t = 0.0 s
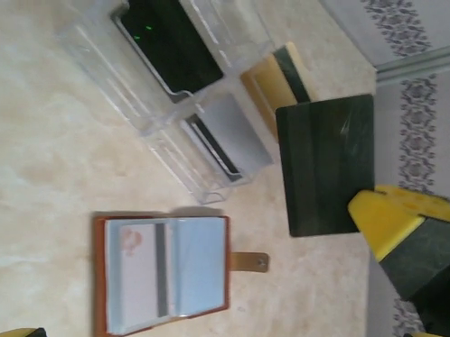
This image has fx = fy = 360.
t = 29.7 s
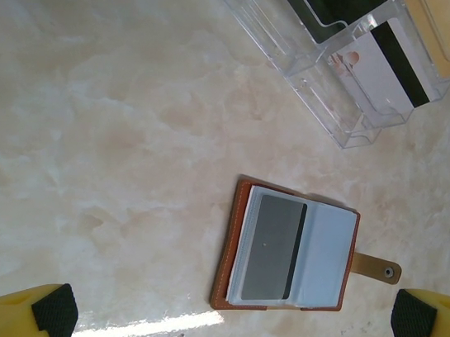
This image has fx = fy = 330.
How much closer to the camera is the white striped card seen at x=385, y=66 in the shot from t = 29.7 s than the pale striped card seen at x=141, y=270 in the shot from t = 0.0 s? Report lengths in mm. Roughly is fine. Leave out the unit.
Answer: 51
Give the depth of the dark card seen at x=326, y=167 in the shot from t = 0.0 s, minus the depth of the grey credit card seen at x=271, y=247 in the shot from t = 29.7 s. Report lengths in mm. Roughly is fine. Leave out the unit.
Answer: -55
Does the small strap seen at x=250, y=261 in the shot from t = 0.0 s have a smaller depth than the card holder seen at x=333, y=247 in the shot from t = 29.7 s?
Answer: nope
